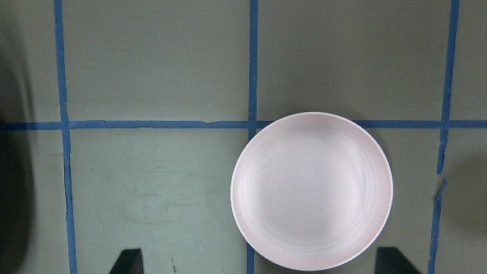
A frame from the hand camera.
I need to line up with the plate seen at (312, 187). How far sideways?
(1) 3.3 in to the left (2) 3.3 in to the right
2
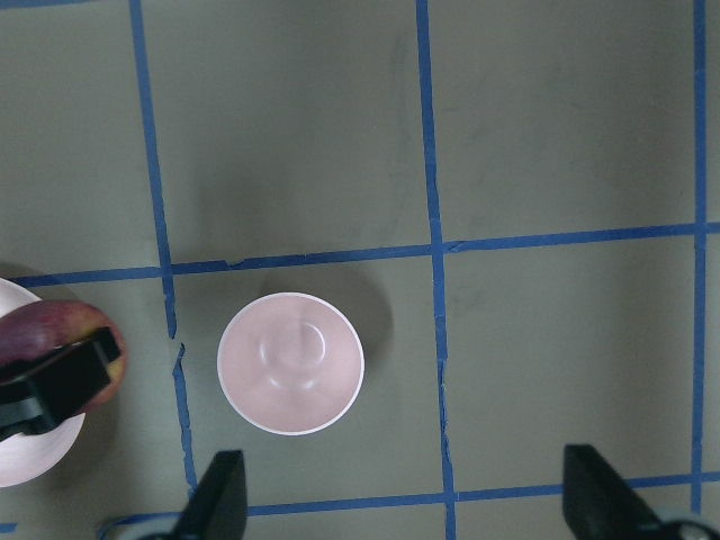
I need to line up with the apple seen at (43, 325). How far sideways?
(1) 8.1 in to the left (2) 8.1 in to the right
1
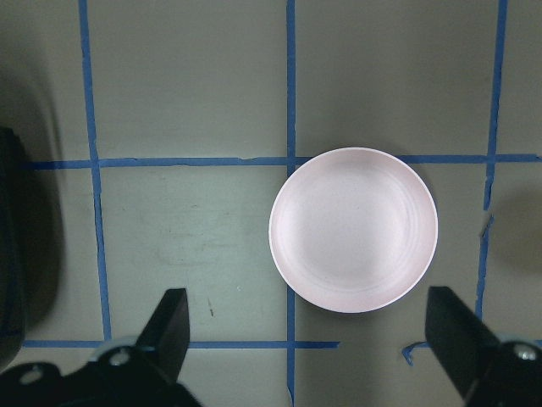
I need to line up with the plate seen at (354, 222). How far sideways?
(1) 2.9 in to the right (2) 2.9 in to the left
1
